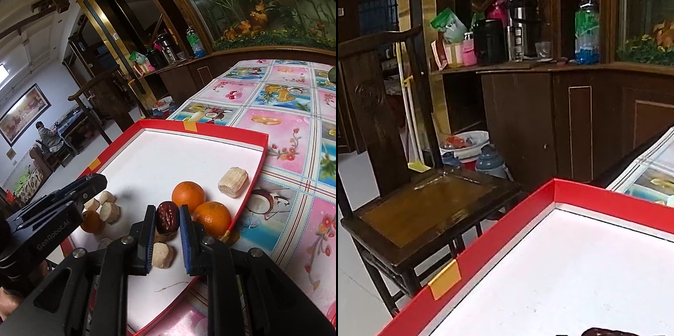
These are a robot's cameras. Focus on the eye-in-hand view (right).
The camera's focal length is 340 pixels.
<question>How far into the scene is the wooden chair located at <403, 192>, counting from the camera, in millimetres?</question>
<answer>1067 millimetres.</answer>
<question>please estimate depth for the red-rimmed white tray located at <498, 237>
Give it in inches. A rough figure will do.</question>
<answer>9 inches.</answer>
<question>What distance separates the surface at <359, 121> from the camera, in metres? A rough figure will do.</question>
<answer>0.97 metres.</answer>
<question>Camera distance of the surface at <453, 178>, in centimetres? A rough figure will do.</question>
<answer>110 centimetres.</answer>
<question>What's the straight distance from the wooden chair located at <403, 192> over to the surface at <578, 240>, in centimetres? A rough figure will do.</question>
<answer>90 centimetres.</answer>
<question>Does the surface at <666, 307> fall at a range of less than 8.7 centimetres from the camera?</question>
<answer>No.</answer>
